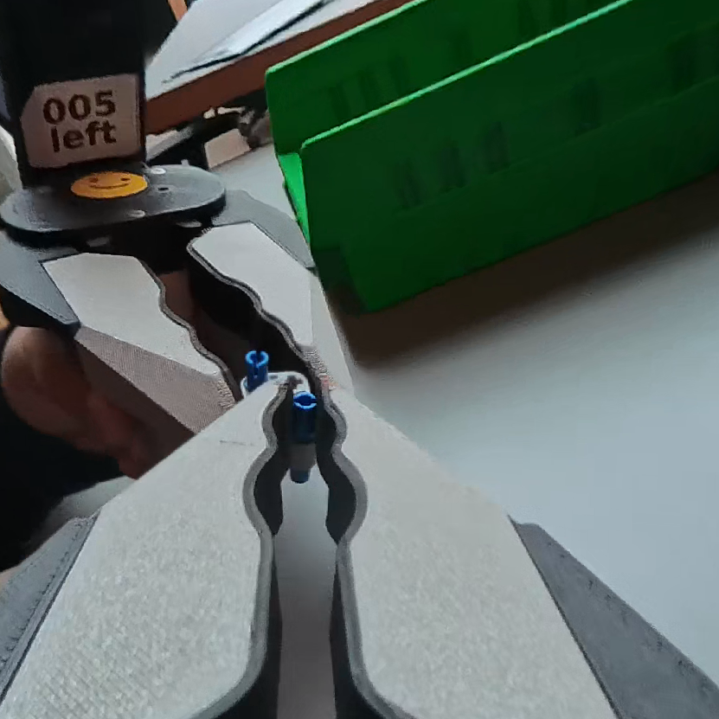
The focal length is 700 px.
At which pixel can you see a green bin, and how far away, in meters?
[600, 93], 0.362 meters

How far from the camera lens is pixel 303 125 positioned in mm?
532

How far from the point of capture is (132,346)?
16.5 cm

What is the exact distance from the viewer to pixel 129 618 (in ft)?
0.246

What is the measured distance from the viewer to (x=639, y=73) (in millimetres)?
362

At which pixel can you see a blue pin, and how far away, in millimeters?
(302,421), 129 millimeters

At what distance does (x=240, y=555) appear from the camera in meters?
0.086

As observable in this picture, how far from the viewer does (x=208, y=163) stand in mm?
1177

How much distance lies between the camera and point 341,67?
0.521 meters

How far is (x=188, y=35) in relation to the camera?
1.153 m
